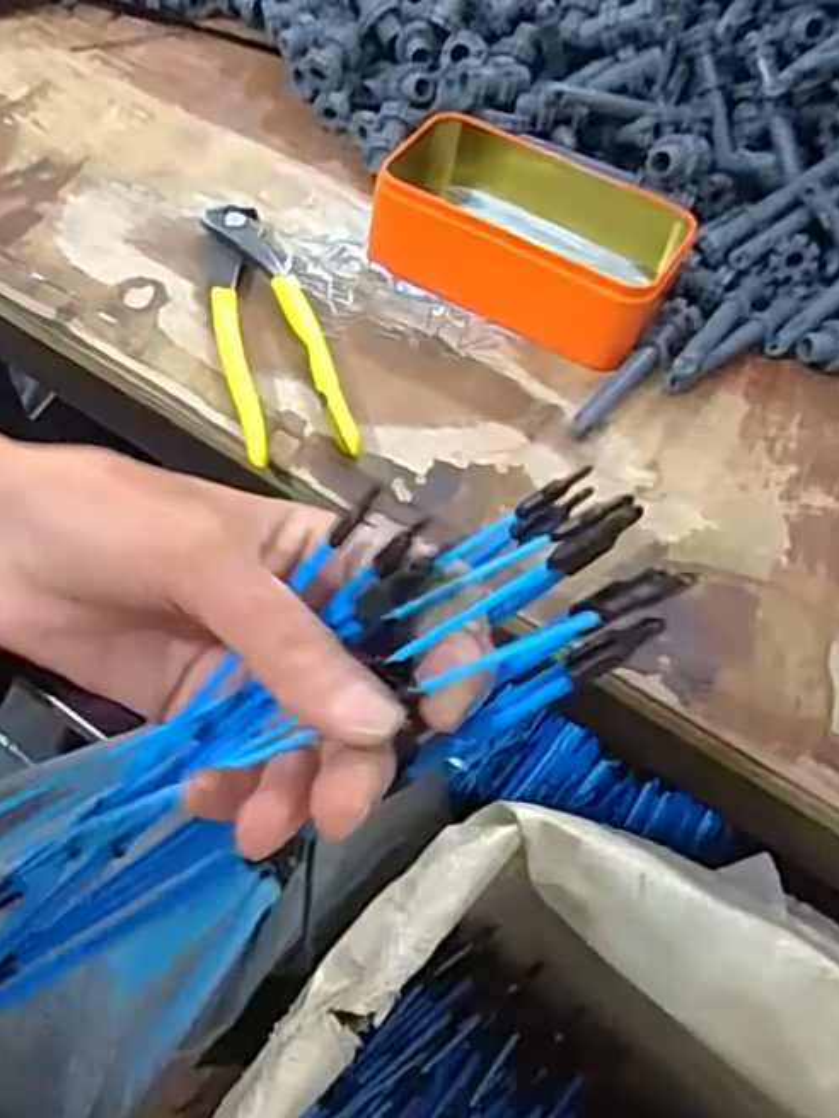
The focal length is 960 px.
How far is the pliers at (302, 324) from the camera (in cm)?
45.0
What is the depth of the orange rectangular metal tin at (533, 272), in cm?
47.9
